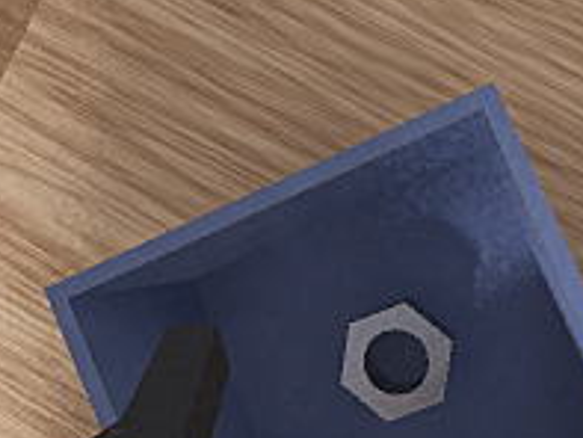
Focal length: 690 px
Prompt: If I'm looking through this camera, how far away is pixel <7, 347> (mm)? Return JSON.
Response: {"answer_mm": 322}

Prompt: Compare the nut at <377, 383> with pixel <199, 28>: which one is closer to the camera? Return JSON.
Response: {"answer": "nut at <377, 383>"}

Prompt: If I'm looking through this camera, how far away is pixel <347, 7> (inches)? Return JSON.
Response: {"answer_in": 11.1}

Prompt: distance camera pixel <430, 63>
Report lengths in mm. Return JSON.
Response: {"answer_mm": 271}

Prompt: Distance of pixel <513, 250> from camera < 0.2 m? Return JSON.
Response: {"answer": false}

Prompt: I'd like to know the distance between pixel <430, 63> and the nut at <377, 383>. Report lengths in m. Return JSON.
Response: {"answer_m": 0.127}

